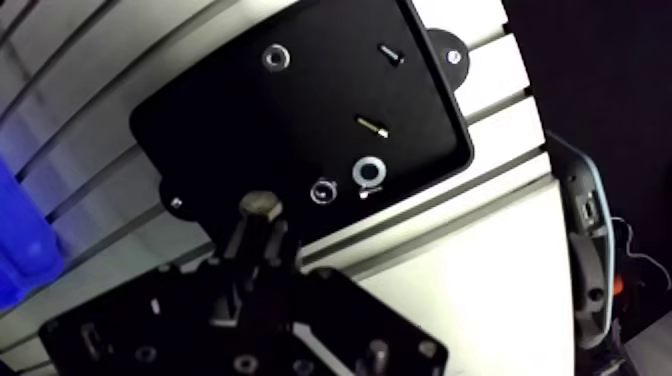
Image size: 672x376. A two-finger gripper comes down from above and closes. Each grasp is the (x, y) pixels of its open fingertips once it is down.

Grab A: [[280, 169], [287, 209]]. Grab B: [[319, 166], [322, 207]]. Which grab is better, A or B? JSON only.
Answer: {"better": "B", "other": "misses"}

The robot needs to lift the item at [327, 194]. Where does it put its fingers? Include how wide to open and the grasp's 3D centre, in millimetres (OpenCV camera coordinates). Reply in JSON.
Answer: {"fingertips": [[296, 187], [351, 188]], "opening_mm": 39, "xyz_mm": [-6, -8, 272]}

